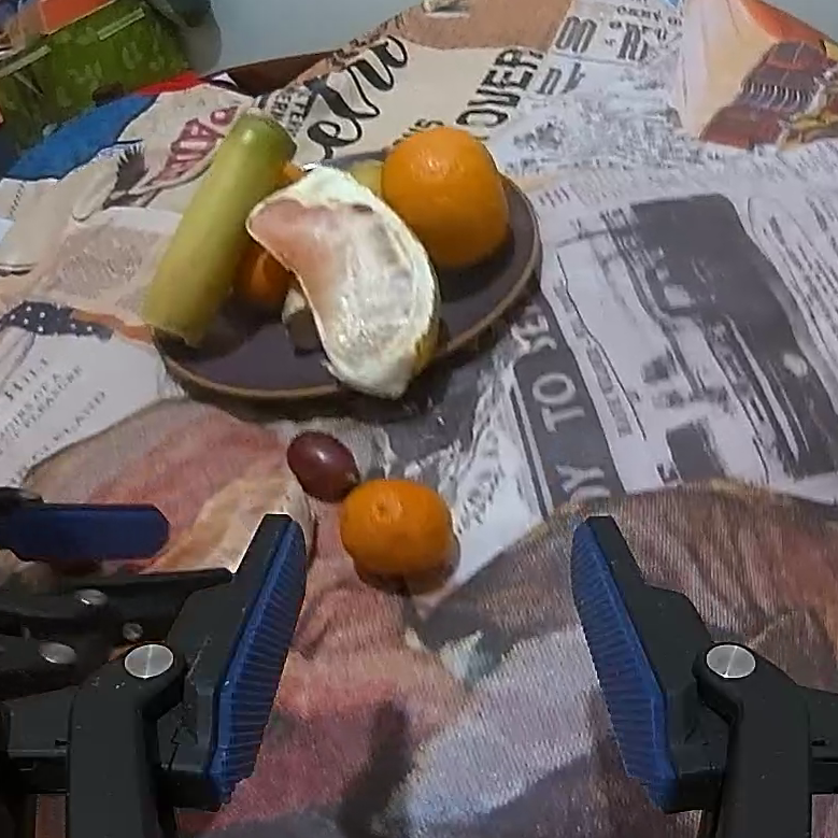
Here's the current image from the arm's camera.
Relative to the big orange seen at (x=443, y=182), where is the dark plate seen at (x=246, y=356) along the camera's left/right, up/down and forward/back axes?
left 8.8 centimeters, down 7.2 centimeters, forward 2.1 centimeters
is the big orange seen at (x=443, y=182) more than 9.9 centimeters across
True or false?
false
